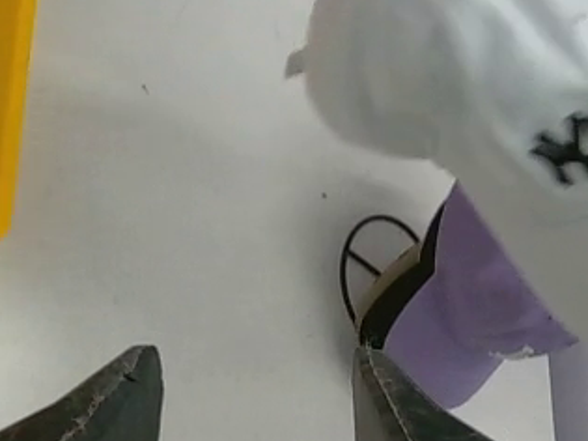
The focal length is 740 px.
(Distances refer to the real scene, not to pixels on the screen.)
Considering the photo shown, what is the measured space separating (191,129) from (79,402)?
54.2 cm

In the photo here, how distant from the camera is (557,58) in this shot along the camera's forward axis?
298 mm

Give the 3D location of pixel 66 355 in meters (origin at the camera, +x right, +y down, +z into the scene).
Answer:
(-0.163, 0.097, 0.515)

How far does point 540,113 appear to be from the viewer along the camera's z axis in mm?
309

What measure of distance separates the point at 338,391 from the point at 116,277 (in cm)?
24.5

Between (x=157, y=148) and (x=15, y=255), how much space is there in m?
0.154

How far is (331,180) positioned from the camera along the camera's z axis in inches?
28.98

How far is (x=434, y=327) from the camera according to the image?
62.3 centimetres

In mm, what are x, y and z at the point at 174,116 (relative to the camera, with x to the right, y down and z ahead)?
(-101, -87, 628)

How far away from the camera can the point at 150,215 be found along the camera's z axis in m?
0.589

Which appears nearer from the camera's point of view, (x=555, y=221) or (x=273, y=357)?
(x=555, y=221)

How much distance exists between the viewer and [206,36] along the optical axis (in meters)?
0.674

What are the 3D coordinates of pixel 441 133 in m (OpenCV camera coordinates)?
(0.068, -0.040, 0.343)

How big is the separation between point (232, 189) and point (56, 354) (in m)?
0.218

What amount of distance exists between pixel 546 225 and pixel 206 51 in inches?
16.06

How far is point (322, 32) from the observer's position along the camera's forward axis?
1.189ft

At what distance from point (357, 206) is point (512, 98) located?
17.64 inches

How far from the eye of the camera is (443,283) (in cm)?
59.6

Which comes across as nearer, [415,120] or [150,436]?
[150,436]

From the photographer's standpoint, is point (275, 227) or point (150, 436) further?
point (275, 227)

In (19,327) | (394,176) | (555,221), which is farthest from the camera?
(394,176)

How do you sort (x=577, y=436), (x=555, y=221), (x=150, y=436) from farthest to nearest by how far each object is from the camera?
(x=577, y=436), (x=555, y=221), (x=150, y=436)

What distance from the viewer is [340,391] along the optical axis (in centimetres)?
68.1
